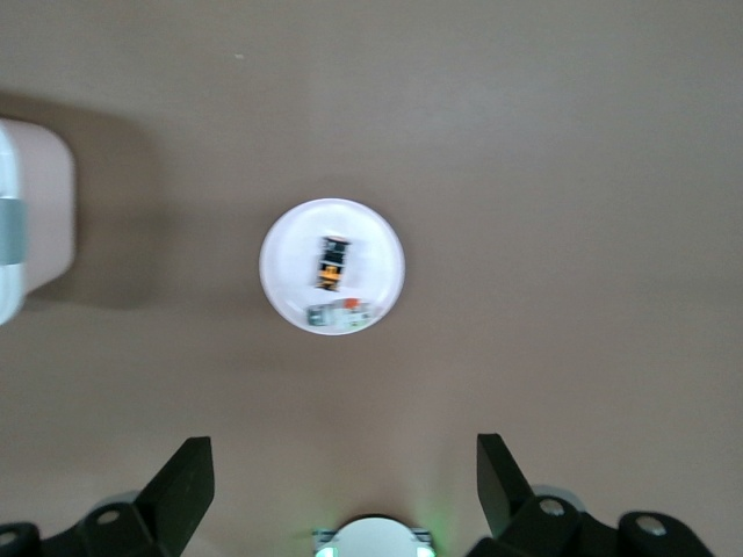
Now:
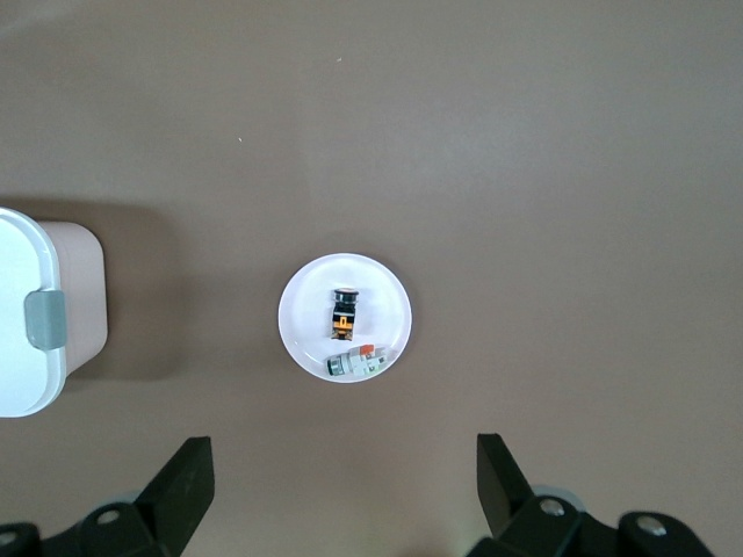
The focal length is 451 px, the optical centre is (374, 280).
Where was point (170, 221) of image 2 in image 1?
[152, 138]
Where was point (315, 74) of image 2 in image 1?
out of view
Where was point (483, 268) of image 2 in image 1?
[483, 233]
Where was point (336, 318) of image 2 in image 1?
[322, 267]
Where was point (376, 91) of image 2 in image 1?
[397, 22]
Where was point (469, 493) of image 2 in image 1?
[435, 456]
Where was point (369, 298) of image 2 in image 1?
[360, 250]
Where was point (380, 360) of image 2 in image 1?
[363, 315]
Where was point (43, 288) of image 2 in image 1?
[1, 195]
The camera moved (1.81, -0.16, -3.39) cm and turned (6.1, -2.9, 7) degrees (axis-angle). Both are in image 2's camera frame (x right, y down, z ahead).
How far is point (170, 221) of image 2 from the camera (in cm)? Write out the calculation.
Match in image 1: (152, 138)
Lens distortion: small
Without the rotation = (152, 138) rotated by (-6.1, 2.9, -7) degrees = (173, 217)
Shift in y = 217 - 221 = -4 px, too small to triangulate
Depth by eye ≈ 61.8 cm
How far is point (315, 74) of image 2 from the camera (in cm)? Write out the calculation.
Match in image 1: out of view, so can't triangulate
Depth by eye ≈ 58.3 cm
